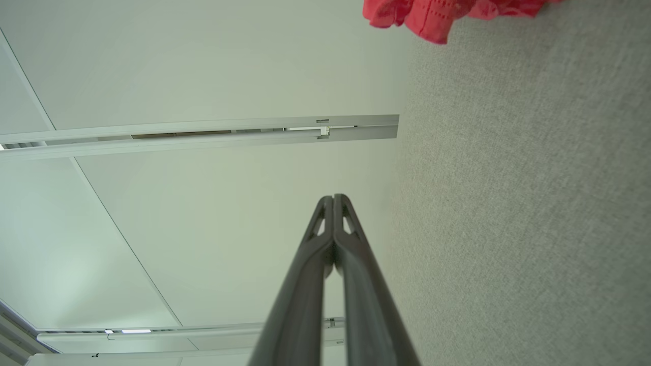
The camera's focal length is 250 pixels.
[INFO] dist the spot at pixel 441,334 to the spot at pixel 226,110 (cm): 68.1
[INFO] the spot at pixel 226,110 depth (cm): 68.7
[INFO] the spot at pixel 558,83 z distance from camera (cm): 12.9
